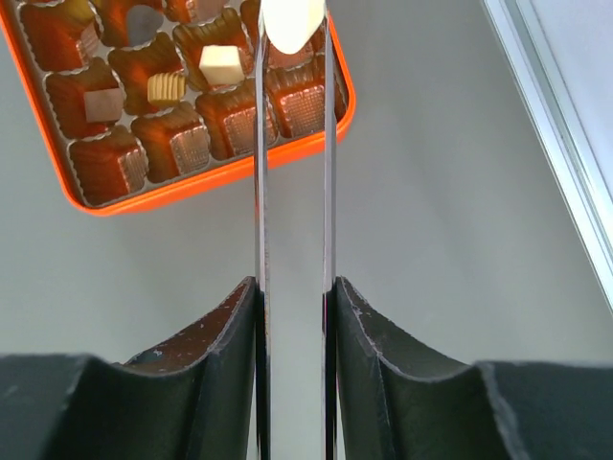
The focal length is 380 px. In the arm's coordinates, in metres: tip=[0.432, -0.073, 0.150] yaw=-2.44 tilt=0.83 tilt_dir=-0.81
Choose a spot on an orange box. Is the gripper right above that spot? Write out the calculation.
Orange box: at (149, 158)
Spot straight below the gripper: (311, 253)
Error right in the picture ≈ -0.101 m
Error up in the picture ≈ 0.063 m
Picture right, in the arm's axes = (cos(yaw), sin(yaw)) = (cos(-2.44), sin(-2.44)) = (-0.764, -0.645)
Picture up, in the arm's axes = (-sin(yaw), cos(yaw)) = (0.645, -0.764)
Move = error right × picture right + error up × picture up = -0.101 × (-0.764, -0.645) + 0.063 × (0.645, -0.764) = (0.118, 0.017) m
Goal = tip + move = (0.432, -0.073) + (0.118, 0.017) = (0.550, -0.056) m
Length of the move = √(0.118² + 0.017²) = 0.119 m
Lined up (within 0.02 m)? 0.119 ≥ 0.02, so no
